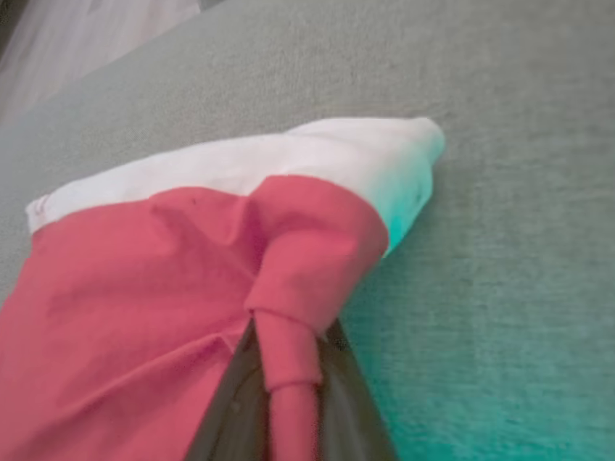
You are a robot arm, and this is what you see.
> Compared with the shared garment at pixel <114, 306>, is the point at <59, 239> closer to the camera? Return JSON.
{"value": false}
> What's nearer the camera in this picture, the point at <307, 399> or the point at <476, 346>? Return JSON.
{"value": "point at <307, 399>"}
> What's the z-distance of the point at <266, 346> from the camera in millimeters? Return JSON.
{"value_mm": 71}
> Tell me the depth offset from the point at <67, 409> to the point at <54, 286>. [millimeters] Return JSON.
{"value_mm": 24}
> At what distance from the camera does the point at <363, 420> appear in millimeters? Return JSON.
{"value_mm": 59}
